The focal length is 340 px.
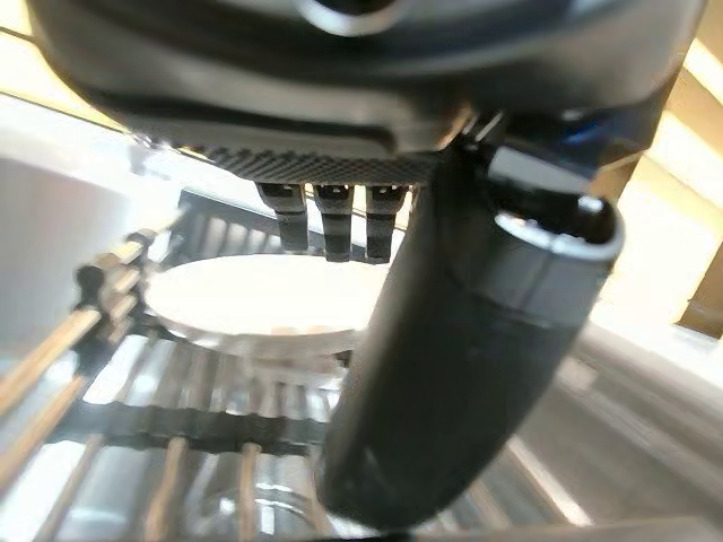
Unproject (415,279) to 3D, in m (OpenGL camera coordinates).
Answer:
(0.007, 0.001, -0.059)

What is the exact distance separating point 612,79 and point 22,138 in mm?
400

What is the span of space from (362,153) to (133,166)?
1.086 feet

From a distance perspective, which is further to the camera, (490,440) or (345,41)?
(490,440)

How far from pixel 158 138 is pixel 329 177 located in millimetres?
32

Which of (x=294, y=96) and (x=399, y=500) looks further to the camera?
(x=399, y=500)

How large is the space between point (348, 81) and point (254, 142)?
0.072 feet

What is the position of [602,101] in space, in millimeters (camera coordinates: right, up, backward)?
(33, 27, -50)

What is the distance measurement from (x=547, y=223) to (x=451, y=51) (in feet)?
0.09

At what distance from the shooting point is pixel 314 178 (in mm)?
78

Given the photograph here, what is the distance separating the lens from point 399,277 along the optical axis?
0.06 metres

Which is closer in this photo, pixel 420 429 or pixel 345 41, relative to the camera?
pixel 345 41

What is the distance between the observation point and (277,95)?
1.97 inches

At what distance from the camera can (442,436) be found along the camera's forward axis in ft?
0.22

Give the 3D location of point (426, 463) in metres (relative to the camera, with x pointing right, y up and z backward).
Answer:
(0.010, -0.037, -0.070)

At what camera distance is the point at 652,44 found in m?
0.04

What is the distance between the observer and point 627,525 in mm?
103

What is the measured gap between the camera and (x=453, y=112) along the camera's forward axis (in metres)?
0.05

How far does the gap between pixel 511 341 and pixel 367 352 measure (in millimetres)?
28

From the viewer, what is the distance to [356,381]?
7.3 centimetres

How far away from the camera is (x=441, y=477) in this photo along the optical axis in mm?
72
